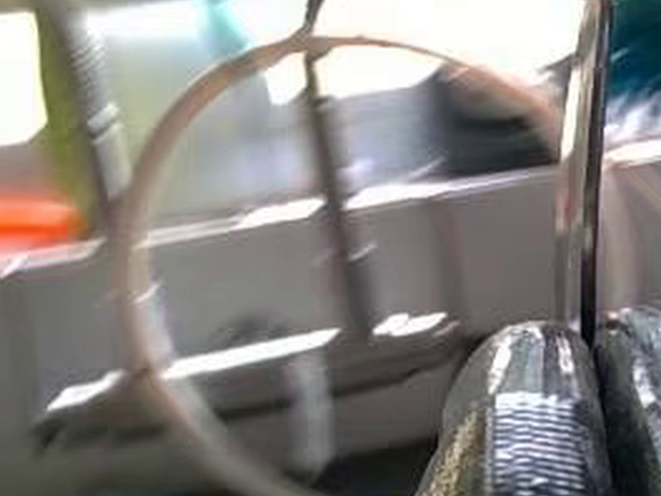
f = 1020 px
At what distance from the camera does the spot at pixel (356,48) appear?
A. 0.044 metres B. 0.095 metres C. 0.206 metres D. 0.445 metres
D. 0.445 metres
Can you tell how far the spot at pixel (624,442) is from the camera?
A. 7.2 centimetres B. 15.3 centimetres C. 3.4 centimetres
A. 7.2 centimetres
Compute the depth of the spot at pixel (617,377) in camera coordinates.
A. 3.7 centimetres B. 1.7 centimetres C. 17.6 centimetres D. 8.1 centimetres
D. 8.1 centimetres
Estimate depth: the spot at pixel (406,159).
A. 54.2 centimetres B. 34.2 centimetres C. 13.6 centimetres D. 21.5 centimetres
A. 54.2 centimetres
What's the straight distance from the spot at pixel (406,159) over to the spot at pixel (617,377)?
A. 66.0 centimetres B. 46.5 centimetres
B. 46.5 centimetres
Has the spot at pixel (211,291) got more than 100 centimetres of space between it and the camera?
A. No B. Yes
A. No
